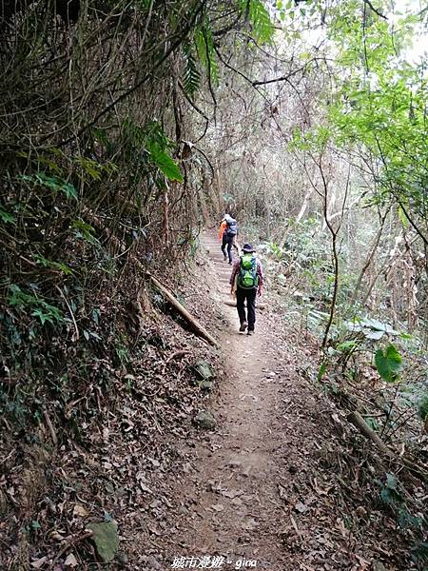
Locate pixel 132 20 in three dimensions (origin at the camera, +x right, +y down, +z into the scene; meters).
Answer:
(-0.55, -1.78, 2.85)

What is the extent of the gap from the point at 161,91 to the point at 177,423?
355 cm

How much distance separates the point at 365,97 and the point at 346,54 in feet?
3.85

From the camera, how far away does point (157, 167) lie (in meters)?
4.16

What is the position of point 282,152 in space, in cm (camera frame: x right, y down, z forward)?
(244, -475, 1518)

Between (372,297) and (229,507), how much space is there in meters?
7.95

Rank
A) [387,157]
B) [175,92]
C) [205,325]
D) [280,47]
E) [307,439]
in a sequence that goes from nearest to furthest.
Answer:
1. [175,92]
2. [307,439]
3. [387,157]
4. [205,325]
5. [280,47]

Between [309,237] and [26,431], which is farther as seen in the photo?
[309,237]

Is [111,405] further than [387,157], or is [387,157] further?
[387,157]

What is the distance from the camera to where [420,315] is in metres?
9.84

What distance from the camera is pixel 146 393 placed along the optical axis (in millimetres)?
5012

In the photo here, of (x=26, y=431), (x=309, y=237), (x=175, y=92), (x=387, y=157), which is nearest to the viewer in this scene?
(x=26, y=431)

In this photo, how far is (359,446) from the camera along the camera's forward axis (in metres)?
5.65

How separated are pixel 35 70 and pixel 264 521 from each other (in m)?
4.28

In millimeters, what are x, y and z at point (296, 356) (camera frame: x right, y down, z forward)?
(1523, 1312, 7848)

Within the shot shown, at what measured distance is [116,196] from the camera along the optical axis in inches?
172

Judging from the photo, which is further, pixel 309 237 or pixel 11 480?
pixel 309 237

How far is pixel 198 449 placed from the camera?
4.81m

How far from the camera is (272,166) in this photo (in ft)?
54.4

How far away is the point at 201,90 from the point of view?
19.7 feet

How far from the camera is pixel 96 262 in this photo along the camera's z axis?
4.27m

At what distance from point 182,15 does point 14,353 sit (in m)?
2.70

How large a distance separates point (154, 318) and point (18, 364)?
279cm
